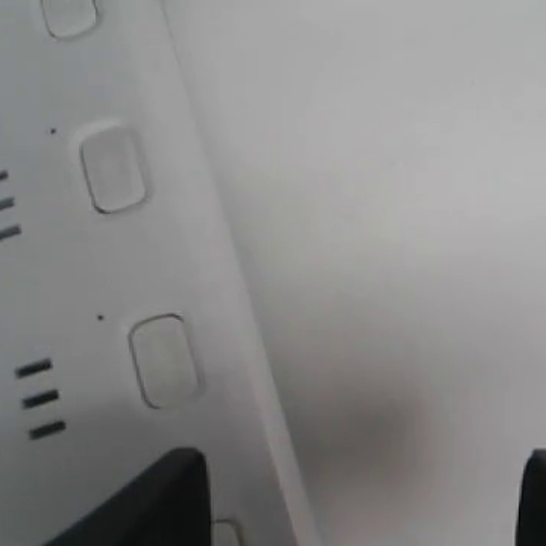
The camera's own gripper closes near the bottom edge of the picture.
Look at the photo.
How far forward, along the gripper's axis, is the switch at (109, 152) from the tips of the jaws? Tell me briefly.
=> Around 6.1 cm to go.
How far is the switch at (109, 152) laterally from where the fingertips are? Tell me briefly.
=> I'd say 5.2 cm left.
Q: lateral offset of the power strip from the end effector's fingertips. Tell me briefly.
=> 6.0 cm left, approximately.
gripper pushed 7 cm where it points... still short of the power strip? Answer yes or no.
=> no
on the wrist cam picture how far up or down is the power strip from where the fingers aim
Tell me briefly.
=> Roughly 2.4 cm up.
